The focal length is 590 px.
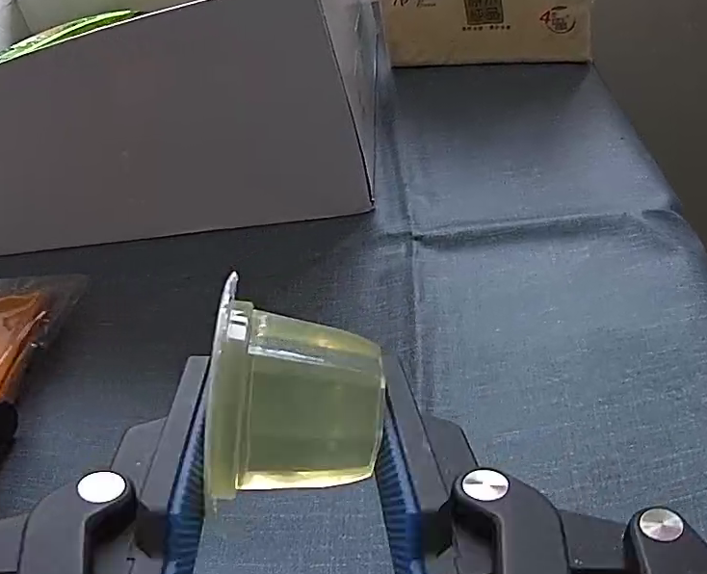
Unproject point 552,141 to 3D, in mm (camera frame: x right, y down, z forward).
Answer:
(106, -74, 293)

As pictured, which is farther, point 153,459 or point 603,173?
point 603,173

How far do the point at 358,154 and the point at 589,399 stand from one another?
0.470 ft

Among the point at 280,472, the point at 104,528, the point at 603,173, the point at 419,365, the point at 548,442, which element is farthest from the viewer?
the point at 603,173

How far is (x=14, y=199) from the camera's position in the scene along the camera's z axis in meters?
0.287

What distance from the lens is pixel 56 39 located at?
0.308m

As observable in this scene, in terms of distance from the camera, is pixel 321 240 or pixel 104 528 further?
pixel 321 240

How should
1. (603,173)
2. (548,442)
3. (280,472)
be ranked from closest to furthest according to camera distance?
(280,472) → (548,442) → (603,173)

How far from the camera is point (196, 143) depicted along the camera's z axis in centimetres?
25.6

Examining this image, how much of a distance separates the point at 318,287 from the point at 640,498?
6.22 inches

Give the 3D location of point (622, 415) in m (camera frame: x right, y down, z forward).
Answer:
(0.094, 0.046, 0.189)

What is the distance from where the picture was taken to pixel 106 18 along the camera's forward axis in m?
0.340

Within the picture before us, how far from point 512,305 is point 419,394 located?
0.174ft

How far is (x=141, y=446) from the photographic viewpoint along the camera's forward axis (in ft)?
0.297

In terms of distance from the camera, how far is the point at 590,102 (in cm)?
31.1

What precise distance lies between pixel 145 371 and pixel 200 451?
6.43 inches

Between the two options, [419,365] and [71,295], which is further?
[71,295]

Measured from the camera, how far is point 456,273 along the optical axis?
0.811 ft

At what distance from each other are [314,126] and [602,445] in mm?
172

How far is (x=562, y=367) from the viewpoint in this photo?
208mm

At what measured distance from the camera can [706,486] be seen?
164 millimetres

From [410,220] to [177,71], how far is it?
0.408ft

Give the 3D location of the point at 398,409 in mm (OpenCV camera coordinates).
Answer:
(8, 21, 101)
